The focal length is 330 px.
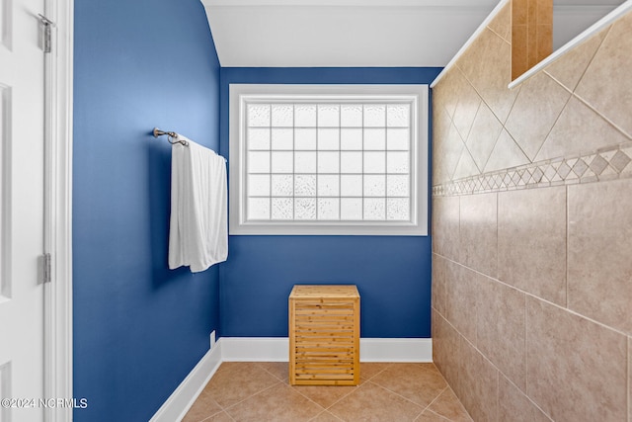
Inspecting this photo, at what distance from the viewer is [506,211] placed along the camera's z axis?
155 cm

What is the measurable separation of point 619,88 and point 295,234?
83.1 inches

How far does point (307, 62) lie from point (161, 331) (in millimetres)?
2192

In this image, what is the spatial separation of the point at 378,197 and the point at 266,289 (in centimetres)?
122

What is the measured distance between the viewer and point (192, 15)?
7.02 ft

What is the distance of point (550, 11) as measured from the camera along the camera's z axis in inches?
57.9

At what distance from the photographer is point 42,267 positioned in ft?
3.38

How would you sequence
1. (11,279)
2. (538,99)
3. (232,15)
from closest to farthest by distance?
(11,279)
(538,99)
(232,15)

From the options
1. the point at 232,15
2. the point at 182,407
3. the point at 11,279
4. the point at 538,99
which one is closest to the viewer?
the point at 11,279

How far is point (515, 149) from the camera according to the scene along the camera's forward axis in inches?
57.9

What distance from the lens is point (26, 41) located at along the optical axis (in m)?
0.98

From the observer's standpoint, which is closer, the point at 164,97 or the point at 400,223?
the point at 164,97

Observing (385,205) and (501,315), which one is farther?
(385,205)

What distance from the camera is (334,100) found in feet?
9.05

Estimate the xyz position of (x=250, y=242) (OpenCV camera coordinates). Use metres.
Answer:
(-0.54, 0.26, 2.71)

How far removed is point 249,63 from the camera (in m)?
2.68

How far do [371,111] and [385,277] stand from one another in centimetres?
140

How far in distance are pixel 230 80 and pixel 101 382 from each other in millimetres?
2273

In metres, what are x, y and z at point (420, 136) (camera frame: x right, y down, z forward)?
(0.85, -0.61, 2.69)

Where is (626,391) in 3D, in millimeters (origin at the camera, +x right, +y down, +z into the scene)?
(873, 508, 920)

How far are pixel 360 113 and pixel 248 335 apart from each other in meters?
2.09

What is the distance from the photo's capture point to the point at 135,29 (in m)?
1.49

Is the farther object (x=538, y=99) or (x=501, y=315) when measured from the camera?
(x=501, y=315)
